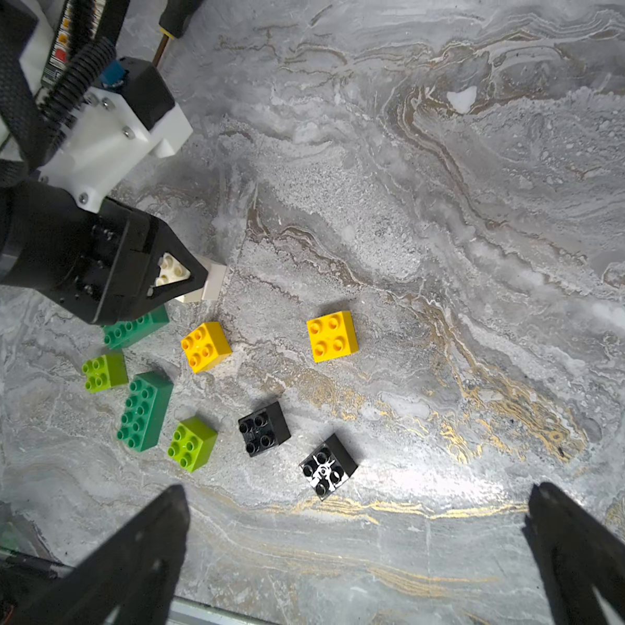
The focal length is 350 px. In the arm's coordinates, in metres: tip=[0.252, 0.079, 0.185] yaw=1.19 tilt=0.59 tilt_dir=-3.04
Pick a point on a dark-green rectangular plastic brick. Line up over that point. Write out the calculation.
Dark-green rectangular plastic brick: at (124, 333)
Spot straight below the gripper: (436, 390)
Error right in the image ≈ -0.299 m
Error up in the image ≈ 0.036 m
Image right, in the arm's axes = (cos(yaw), sin(yaw)) = (cos(1.19), sin(1.19)) = (0.372, 0.928)
Image up, in the arm's axes = (-sin(yaw), cos(yaw)) = (-0.928, 0.372)
Move = error right × image right + error up × image up = -0.299 × (0.372, 0.928) + 0.036 × (-0.928, 0.372) = (-0.145, -0.264) m
New position = tip + move = (0.252, 0.079) + (-0.145, -0.264) = (0.107, -0.185) m
Distance to move = √((-0.145)² + (-0.264)²) = 0.301 m
Lined up to begin with (within 0.02 m)? 0.301 ≥ 0.02, so no
